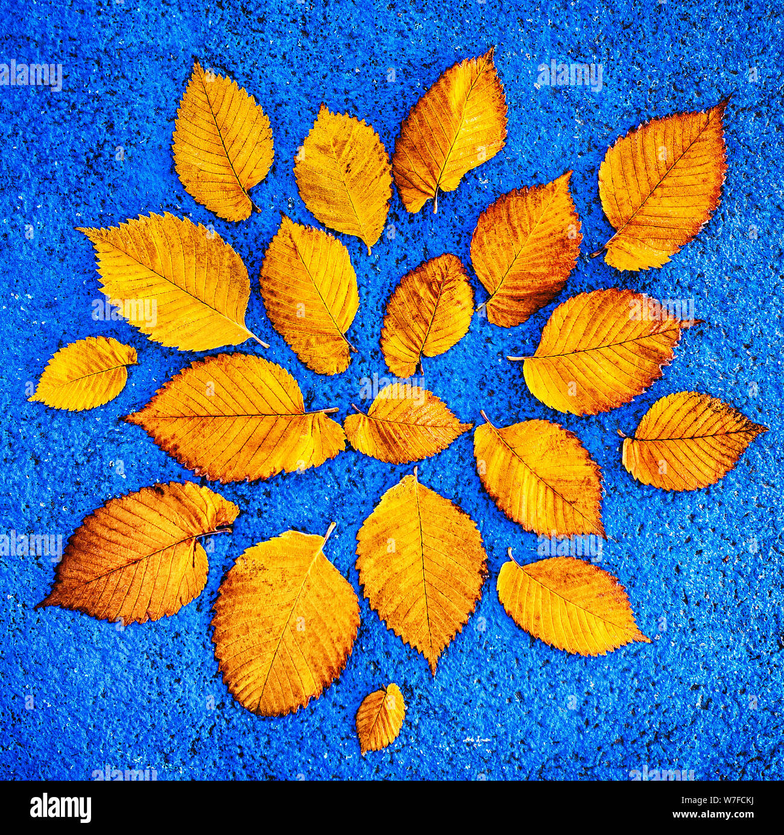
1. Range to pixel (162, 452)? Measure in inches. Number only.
11.4
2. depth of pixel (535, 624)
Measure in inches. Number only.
11.2
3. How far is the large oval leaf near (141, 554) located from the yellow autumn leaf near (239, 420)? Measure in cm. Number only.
6.9
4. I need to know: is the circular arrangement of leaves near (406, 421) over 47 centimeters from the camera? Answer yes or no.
no
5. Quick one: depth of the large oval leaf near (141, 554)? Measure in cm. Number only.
28.0
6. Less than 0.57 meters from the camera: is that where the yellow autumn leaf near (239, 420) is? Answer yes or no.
yes
